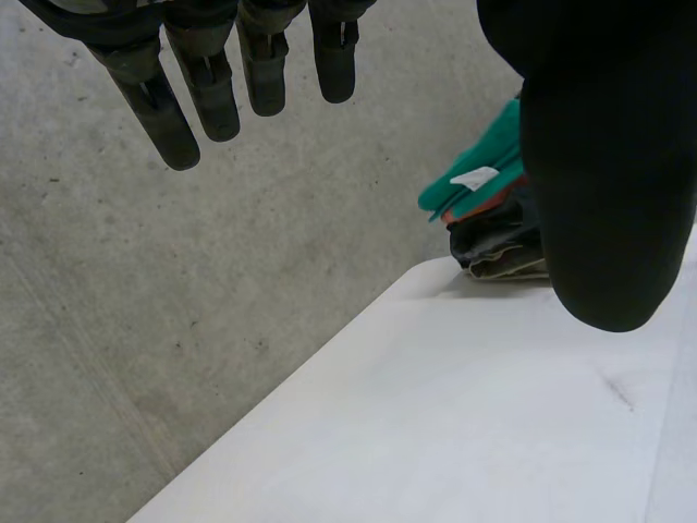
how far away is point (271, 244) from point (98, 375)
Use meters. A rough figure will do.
Around 0.33 meters
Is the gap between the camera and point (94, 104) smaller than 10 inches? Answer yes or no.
No
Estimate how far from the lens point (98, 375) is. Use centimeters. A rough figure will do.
Around 55 centimeters
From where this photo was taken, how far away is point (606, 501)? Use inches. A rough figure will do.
Around 11 inches
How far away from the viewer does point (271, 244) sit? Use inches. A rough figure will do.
Around 30 inches
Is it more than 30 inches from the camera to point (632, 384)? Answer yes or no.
No
